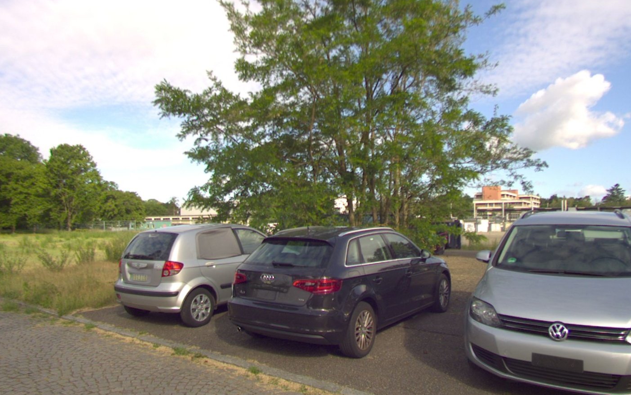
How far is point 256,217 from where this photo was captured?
422 inches

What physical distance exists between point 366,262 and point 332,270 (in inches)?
25.2

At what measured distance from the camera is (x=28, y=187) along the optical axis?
60.6 meters

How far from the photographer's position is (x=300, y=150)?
565 inches

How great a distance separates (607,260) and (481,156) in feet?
33.4

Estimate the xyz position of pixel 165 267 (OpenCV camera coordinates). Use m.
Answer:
(-2.16, 0.97, 6.33)

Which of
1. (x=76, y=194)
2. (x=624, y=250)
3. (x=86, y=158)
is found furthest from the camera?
(x=86, y=158)

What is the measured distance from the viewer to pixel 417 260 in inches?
256

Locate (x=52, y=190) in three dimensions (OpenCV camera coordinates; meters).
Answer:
(-32.34, -0.89, 53.77)

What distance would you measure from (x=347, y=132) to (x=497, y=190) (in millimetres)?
6019

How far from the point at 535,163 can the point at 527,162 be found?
0.83 ft

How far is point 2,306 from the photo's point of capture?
27.9 ft

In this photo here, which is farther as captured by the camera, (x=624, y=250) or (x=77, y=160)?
(x=77, y=160)

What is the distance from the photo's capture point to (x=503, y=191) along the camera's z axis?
1428cm

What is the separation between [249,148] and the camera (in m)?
10.4

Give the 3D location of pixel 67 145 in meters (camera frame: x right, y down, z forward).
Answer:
(-32.09, -6.48, 56.60)

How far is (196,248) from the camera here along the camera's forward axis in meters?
6.65

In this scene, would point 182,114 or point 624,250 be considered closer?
point 624,250

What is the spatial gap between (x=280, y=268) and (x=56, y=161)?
59.0 meters

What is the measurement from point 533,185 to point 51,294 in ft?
47.6

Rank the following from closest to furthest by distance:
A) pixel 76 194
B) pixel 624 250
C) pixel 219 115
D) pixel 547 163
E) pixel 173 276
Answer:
1. pixel 624 250
2. pixel 173 276
3. pixel 219 115
4. pixel 547 163
5. pixel 76 194

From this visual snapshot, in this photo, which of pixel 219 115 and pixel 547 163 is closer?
pixel 219 115

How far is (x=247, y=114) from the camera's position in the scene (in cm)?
1069
